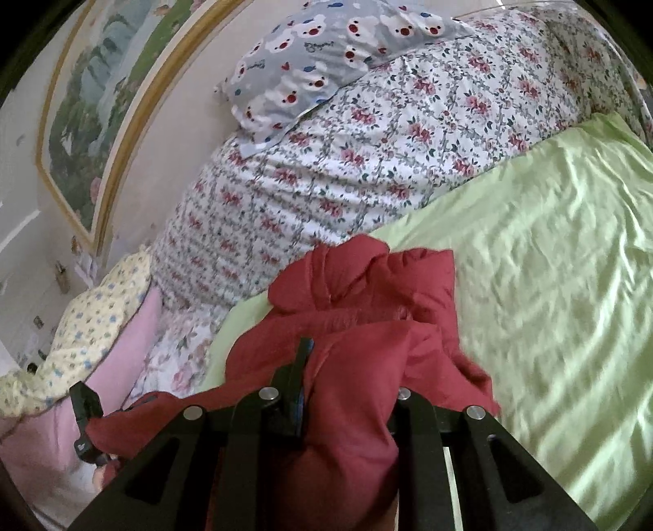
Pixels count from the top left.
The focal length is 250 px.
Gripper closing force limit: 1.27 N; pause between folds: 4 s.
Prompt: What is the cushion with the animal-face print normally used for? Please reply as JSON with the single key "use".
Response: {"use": "resting the head on while sleeping or lying down"}

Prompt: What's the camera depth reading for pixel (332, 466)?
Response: Around 2.3 inches.

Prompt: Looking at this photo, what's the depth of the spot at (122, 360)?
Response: Close to 21.7 inches.

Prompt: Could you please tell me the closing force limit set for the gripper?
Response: 1.27 N

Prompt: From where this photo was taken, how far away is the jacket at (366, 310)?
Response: It's about 11.9 inches away.

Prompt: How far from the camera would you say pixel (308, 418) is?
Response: 3.0 inches.

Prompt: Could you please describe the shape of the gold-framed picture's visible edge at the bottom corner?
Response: The frame has straight sides that meet at a cut-off, angled corner.

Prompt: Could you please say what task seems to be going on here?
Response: Handling or folding a red padded garment

